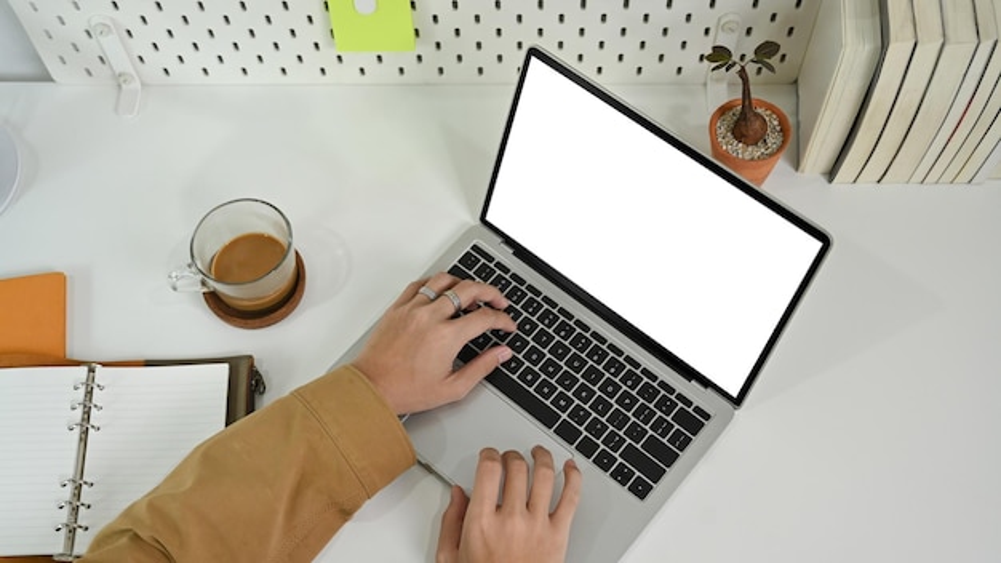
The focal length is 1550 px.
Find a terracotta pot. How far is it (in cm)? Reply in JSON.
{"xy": [742, 163], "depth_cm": 141.5}
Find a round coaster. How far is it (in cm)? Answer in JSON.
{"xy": [263, 314], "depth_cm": 142.2}
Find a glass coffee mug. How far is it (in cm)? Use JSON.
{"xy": [242, 259], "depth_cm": 142.3}
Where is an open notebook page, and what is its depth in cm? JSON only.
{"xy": [146, 432], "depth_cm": 136.5}
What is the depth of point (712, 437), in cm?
135.2
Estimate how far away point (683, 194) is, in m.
1.31
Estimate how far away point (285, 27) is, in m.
1.50
